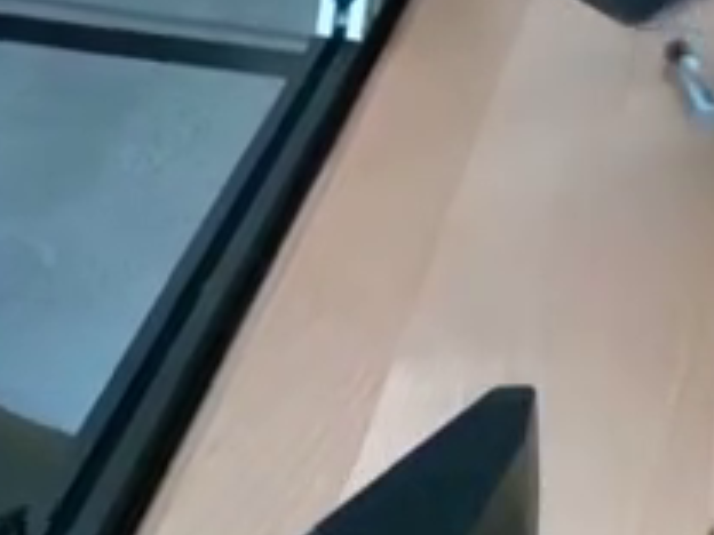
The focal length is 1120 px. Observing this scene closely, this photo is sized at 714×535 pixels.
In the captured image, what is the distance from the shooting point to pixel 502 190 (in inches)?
15.18

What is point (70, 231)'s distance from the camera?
1.572 metres

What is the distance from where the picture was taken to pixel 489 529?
0.077m

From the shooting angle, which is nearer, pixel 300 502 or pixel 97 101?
pixel 300 502

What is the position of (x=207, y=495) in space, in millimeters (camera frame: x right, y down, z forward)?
(-38, 60, 313)

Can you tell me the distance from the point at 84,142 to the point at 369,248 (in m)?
1.393

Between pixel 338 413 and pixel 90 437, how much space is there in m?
0.065

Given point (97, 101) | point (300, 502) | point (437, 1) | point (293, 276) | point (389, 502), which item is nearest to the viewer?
point (389, 502)

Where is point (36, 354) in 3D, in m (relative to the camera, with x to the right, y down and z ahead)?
(-0.363, 0.102, 1.425)

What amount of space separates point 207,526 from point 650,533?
11.5 centimetres

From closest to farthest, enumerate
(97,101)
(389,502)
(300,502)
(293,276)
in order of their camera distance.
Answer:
(389,502), (300,502), (293,276), (97,101)

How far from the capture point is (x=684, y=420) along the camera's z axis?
1.009 ft

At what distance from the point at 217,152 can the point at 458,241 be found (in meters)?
1.313

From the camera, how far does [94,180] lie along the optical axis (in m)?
1.643

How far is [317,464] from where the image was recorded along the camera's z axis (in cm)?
31.5

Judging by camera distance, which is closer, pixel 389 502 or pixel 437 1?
pixel 389 502

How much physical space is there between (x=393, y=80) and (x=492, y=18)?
0.057m

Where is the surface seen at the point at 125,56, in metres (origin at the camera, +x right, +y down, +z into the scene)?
(-0.345, -0.327, 1.850)

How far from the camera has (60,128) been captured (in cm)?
173.4

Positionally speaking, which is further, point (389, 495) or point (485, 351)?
point (485, 351)

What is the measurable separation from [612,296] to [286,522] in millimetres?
119

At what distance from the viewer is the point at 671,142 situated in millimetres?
393

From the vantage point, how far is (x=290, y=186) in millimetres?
396
